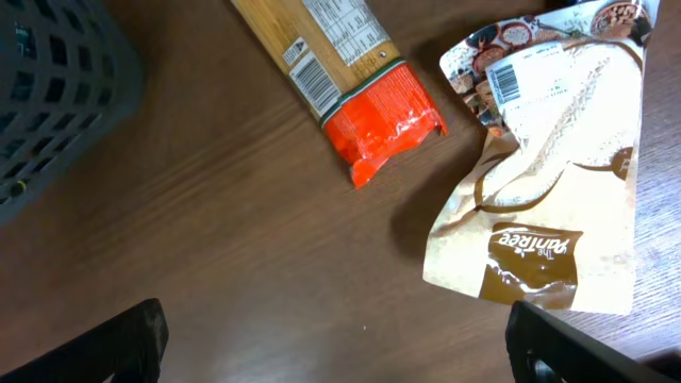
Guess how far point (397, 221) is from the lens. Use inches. 12 inches
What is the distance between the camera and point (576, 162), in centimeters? 25 centimeters
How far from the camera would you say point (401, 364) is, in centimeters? 32 centimeters
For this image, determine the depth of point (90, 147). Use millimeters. 363 millimeters
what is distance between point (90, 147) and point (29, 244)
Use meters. 0.15 meters
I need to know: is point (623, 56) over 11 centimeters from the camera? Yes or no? Yes
